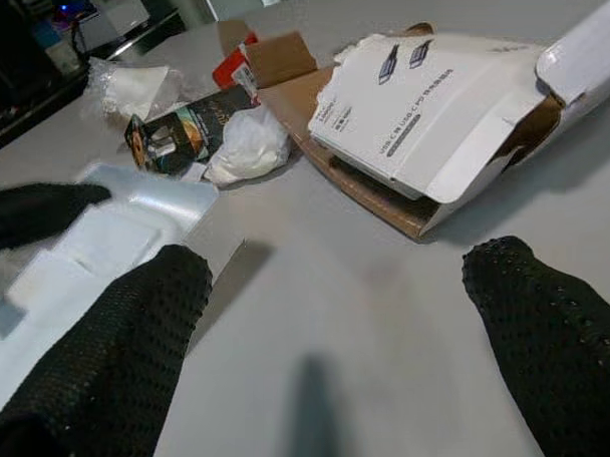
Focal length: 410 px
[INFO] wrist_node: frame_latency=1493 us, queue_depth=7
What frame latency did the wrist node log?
The wrist node logged a frame latency of 1493 us.
How far is the spot at pixel (428, 110) from where the picture was taken (centimeters)? No need to be exact. Answer in JSON.
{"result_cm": 16}
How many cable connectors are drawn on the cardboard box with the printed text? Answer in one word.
Two
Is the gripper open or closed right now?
It's open.
Quick sanity check: the point at (553, 89) more than 30cm out from the camera? Answer in JSON.
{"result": false}
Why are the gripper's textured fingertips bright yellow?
They aren't yellow; the textured fingertips are black.
